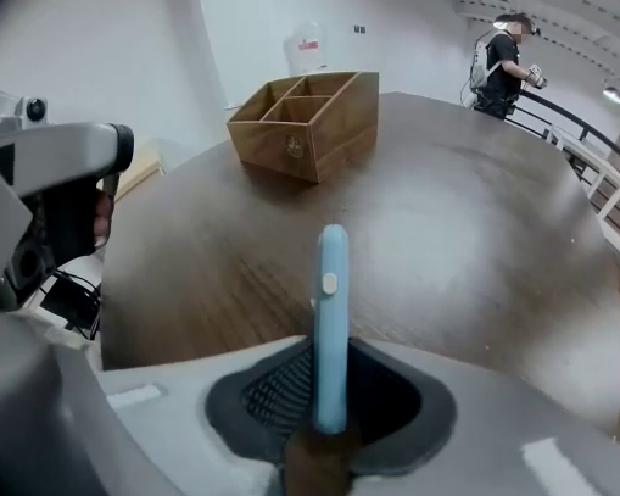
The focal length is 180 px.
Given the surface at (172, 137) and the dark table @ (462, 246), return the one closer to the camera. Answer in a sentence.
=> When the surface at (172, 137) and the dark table @ (462, 246) are compared by distance to the camera, the closer is the dark table @ (462, 246).
Find the light blue utility knife and give the pixel.
=> (330, 307)
